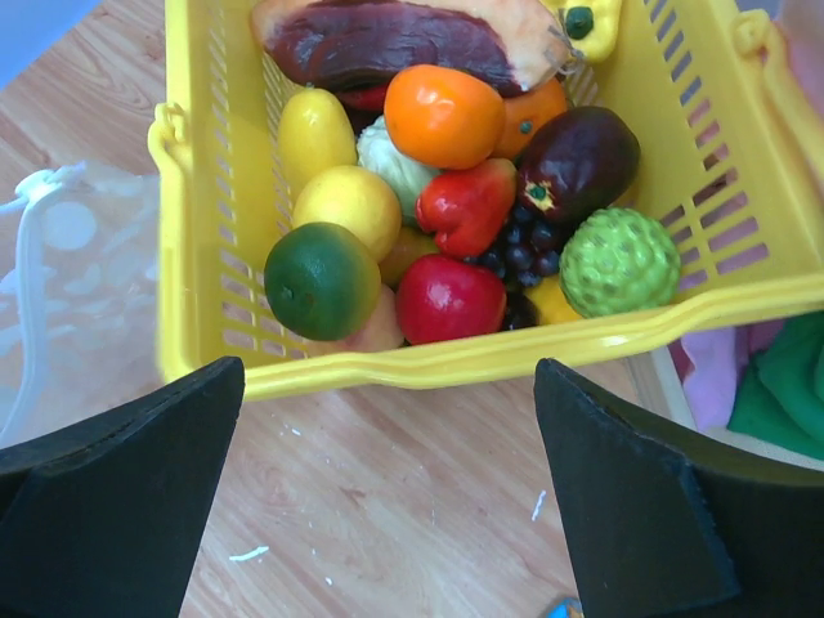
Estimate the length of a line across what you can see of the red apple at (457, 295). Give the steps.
Actual size ~ 8.1 cm
Edges: (395, 303), (505, 289)
Size in pixels = sqrt((505 - 395)**2 + (303 - 289)**2) = 111 px
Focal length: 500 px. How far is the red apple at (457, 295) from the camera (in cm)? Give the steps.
Depth = focal length * actual size / size in pixels = 500 * 8.1 / 111 = 36.5 cm
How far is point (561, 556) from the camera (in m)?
0.415
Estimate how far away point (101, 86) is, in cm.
56.3
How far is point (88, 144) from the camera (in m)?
0.542
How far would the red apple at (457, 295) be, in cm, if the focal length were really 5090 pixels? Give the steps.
Depth = focal length * actual size / size in pixels = 5090 * 8.1 / 111 = 371.4 cm
